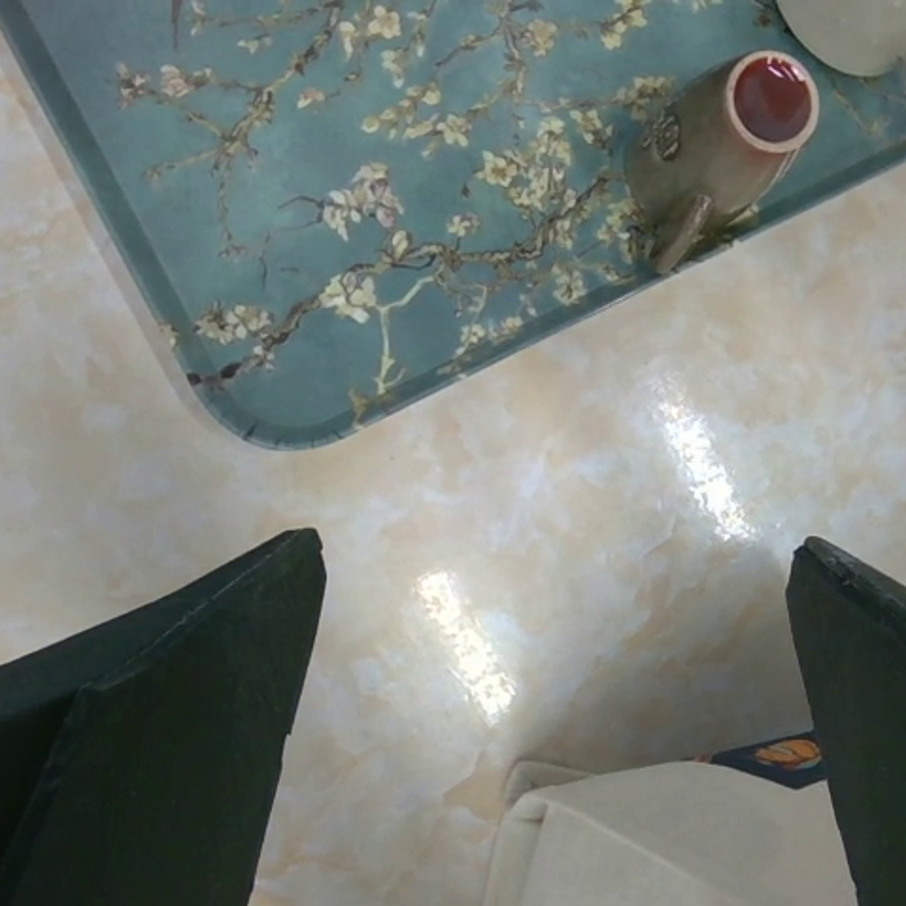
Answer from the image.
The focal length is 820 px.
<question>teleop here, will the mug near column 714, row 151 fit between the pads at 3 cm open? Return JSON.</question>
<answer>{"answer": false}</answer>
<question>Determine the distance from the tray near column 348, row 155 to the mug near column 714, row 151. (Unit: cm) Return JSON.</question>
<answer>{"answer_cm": 16.6}</answer>
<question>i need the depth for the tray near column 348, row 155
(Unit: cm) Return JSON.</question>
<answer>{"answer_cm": 37.5}</answer>
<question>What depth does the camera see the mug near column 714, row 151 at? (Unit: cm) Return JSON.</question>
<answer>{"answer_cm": 33.8}</answer>
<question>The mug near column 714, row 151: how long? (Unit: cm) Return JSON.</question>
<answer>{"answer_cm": 9.6}</answer>
